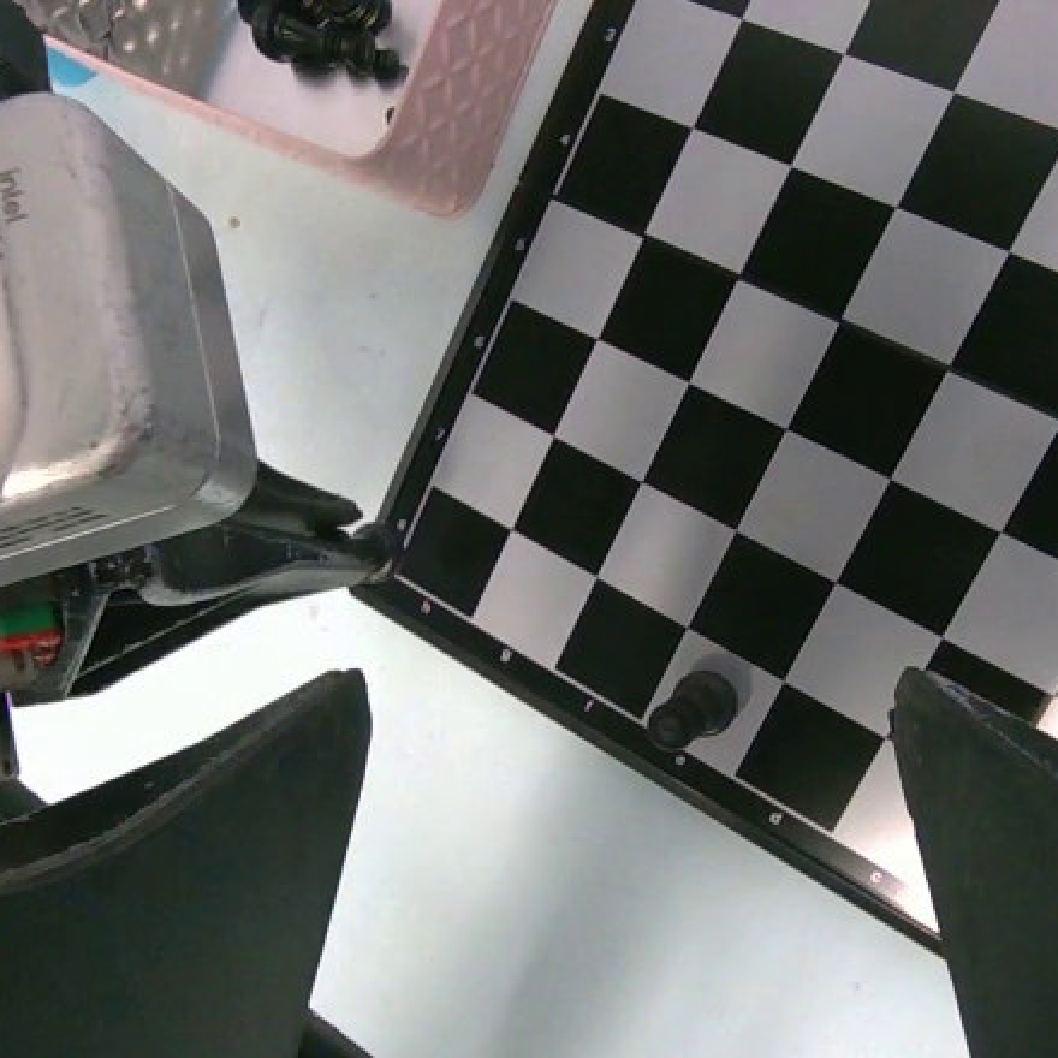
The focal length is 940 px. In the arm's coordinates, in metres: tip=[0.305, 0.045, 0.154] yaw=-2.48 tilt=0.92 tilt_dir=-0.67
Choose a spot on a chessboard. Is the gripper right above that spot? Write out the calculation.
Chessboard: at (931, 335)
Where the gripper would land: (768, 640)
Error right in the image ≈ 0.045 m
Error up in the image ≈ 0.081 m
Image right, in the arm's axes = (cos(yaw), sin(yaw)) = (cos(-2.48), sin(-2.48)) = (-0.789, -0.614)
Image up, in the arm's axes = (-sin(yaw), cos(yaw)) = (0.614, -0.789)
Move = error right × image right + error up × image up = 0.045 × (-0.789, -0.614) + 0.081 × (0.614, -0.789) = (0.014, -0.092) m
New position = tip + move = (0.305, 0.045) + (0.014, -0.092) = (0.319, -0.047) m
Distance to move = √(0.014² + (-0.092)²) = 0.093 m
Lined up (within 0.02 m)? 0.093 ≥ 0.02, so no
